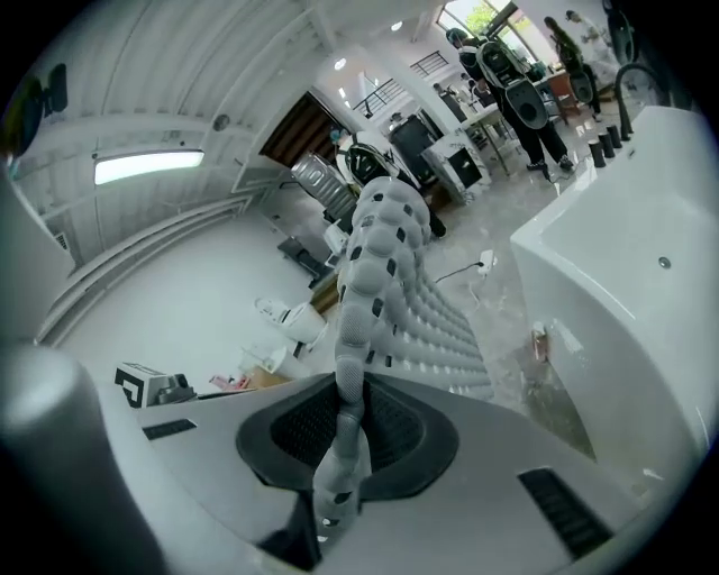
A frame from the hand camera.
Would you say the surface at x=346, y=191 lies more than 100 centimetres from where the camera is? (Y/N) Y
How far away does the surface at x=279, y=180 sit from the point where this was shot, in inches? 151.5
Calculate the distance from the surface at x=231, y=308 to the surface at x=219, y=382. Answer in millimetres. 1243
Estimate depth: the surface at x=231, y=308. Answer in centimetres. 225.4
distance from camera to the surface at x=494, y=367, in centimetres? 66.3
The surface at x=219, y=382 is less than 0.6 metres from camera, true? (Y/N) N
